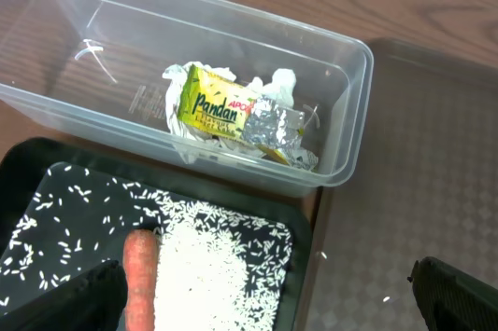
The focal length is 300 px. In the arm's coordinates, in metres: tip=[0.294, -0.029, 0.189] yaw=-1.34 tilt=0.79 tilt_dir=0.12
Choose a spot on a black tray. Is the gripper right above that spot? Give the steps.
Black tray: at (0, 208)
Spot straight below the gripper: (242, 273)
Offset right in the image: about -0.209 m
Offset up in the image: about 0.050 m
Image right, in the arm's axes = (cos(yaw), sin(yaw)) = (cos(-1.34), sin(-1.34)) = (0.229, -0.973)
Image up, in the arm's axes = (-sin(yaw), cos(yaw)) = (0.973, 0.229)
Move = offset right * image right + offset up * image up = -0.209 * (0.229, -0.973) + 0.050 * (0.973, 0.229) = (0.001, 0.215) m
New position = tip + move = (0.294, -0.029) + (0.001, 0.215) = (0.295, 0.186) m
Length of the move = sqrt(0.001^2 + 0.215^2) = 0.215 m
Lined up (within 0.02 m)? 0.215 >= 0.02, so no
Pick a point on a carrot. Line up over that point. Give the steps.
Carrot: at (141, 251)
Spot straight below the gripper: (242, 273)
Offset right in the image: about -0.085 m
Offset up in the image: about 0.017 m
Image right, in the arm's axes = (cos(yaw), sin(yaw)) = (cos(-1.34), sin(-1.34)) = (0.229, -0.973)
Image up, in the arm's axes = (-sin(yaw), cos(yaw)) = (0.973, 0.229)
Move = offset right * image right + offset up * image up = -0.085 * (0.229, -0.973) + 0.017 * (0.973, 0.229) = (-0.003, 0.087) m
New position = tip + move = (0.294, -0.029) + (-0.003, 0.087) = (0.291, 0.058) m
Length of the move = sqrt((-0.003)^2 + 0.087^2) = 0.087 m
Already lined up (within 0.02 m)? 0.087 >= 0.02, so no
